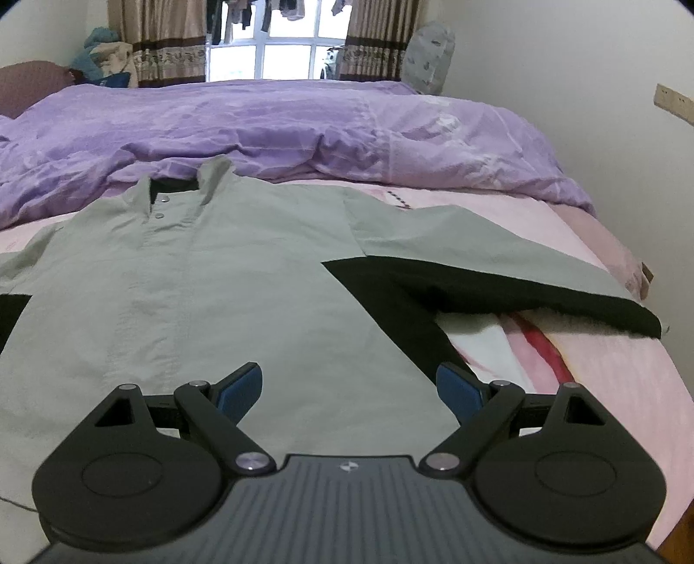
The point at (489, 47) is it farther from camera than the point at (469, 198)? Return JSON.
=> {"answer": true}
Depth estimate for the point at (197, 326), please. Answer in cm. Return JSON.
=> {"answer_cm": 25.7}
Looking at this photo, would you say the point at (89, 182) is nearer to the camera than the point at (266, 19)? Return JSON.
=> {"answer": true}
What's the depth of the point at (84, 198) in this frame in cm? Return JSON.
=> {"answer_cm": 39.0}
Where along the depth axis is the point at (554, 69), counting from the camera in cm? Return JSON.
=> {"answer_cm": 102.5}
